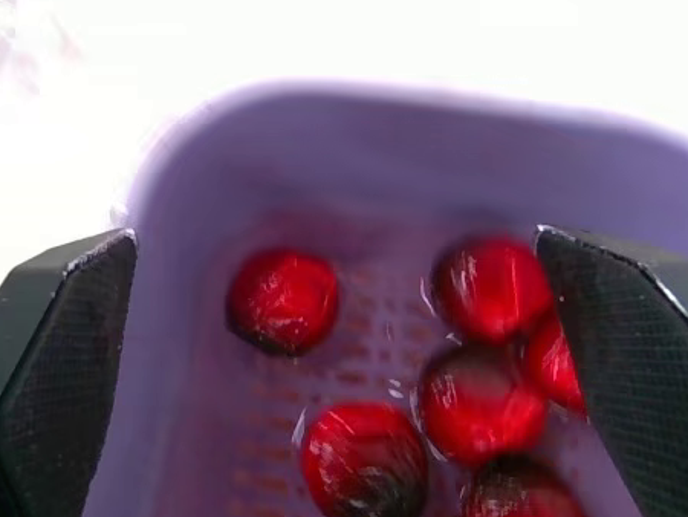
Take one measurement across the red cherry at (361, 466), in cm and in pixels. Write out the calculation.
Real size ≈ 3.2 cm
Edges: (301, 466), (427, 466)
Size in pixels = 427 - 301 = 126 px
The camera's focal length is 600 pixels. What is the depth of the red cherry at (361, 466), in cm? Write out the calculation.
Depth = focal length · real size / size in pixels = 600 · 3.2 / 126 = 15.2 cm
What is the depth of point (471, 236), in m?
0.172
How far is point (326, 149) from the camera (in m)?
0.151
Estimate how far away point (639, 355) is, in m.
0.073
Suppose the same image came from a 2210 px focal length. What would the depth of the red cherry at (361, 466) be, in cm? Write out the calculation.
Depth = focal length · real size / size in pixels = 2210 · 3.2 / 126 = 56.1 cm
